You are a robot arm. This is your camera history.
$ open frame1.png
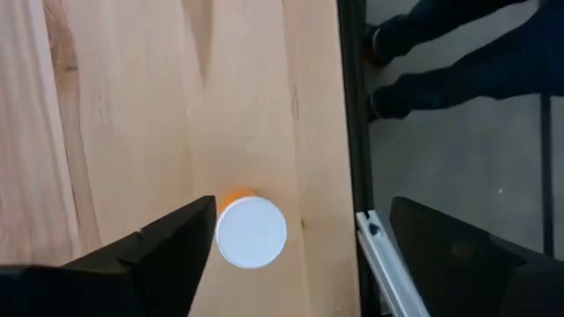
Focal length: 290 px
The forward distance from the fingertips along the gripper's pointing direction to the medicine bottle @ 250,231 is 7cm.
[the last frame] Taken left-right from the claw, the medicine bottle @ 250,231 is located 3cm left.
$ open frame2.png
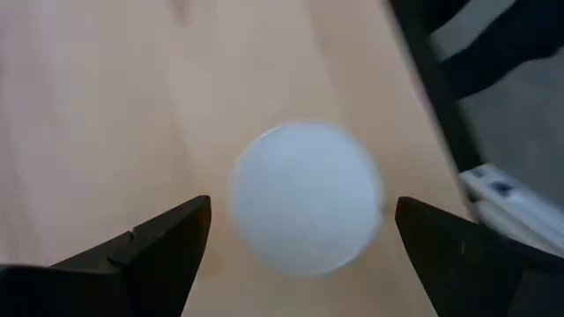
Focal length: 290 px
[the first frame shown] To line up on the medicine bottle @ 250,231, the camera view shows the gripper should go down.
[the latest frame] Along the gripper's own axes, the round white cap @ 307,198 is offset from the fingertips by 0cm left, 1cm up and 2cm back.
